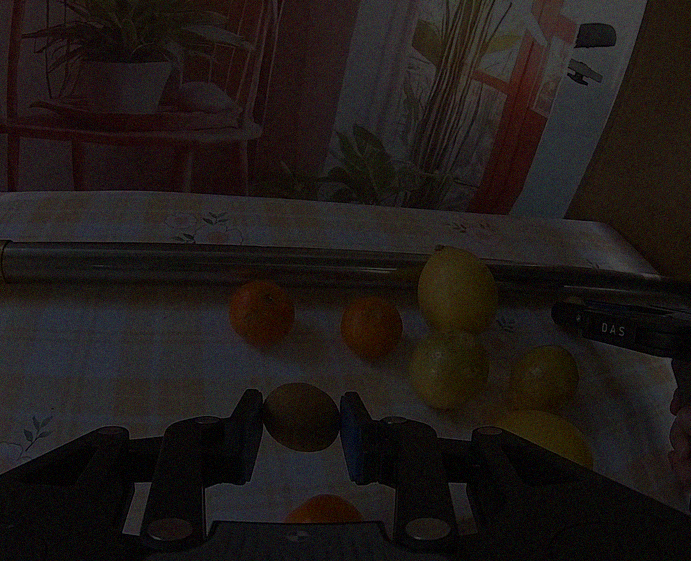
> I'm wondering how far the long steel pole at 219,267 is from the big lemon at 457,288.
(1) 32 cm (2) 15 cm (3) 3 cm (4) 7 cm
(2)
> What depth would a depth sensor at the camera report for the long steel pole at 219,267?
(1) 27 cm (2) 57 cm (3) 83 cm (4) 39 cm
(1)
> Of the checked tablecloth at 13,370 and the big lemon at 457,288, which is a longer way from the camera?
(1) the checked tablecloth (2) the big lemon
(2)
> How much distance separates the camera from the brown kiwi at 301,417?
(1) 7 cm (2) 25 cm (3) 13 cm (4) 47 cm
(3)
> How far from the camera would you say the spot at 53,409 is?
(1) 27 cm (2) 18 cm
(2)
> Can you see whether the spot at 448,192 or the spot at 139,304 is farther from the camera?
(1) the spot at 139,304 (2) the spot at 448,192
(2)
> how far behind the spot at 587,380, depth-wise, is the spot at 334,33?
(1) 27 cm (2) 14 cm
(1)
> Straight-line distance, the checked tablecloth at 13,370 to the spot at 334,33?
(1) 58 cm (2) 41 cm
(1)
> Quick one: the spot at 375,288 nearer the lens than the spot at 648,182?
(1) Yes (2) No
(1)
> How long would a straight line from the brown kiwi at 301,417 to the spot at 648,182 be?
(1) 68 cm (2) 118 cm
(1)
